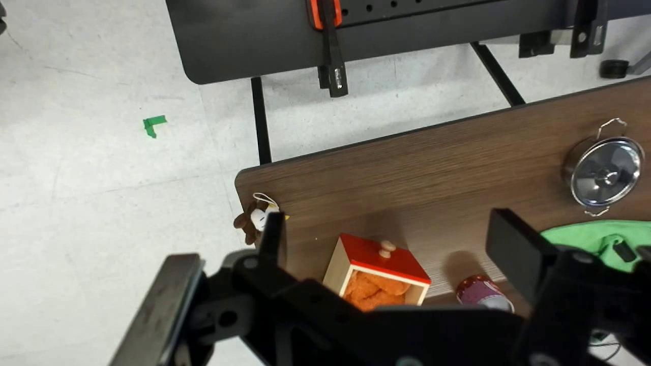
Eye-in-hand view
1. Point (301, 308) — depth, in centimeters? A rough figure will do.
9 centimeters
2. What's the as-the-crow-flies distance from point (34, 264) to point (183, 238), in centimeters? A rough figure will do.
54 centimeters
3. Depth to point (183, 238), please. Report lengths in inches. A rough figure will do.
53 inches
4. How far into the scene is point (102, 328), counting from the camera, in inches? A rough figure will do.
57 inches
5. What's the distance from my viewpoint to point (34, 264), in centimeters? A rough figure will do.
133 centimeters
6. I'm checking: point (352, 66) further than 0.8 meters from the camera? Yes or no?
yes
